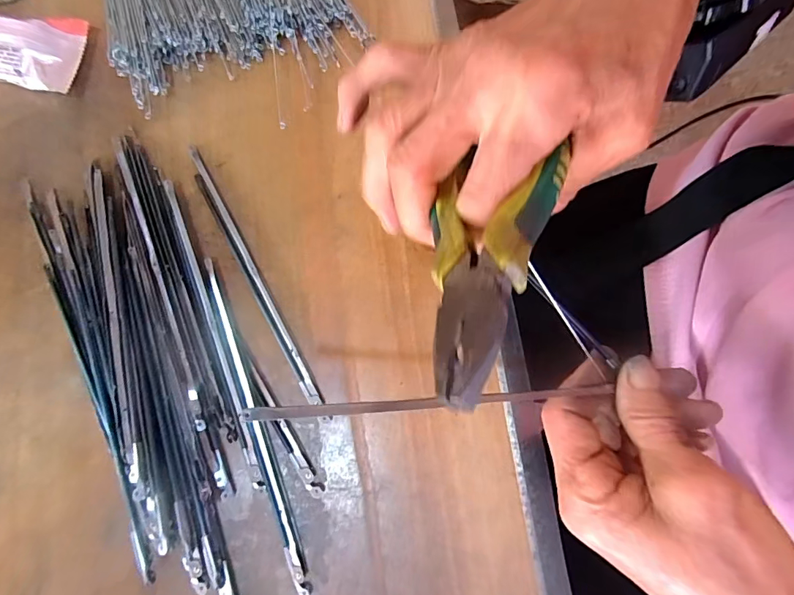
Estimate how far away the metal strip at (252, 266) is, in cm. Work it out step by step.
Edges: (191, 151), (317, 405)
Real size ~ 16.9 cm
Apparent size = sqrt((317 - 191)**2 + (405 - 151)**2) = 284 px
Focal length ~ 440 px
Depth = focal length * real size / apparent size = 440 * 16.9 / 284 = 26.2 cm
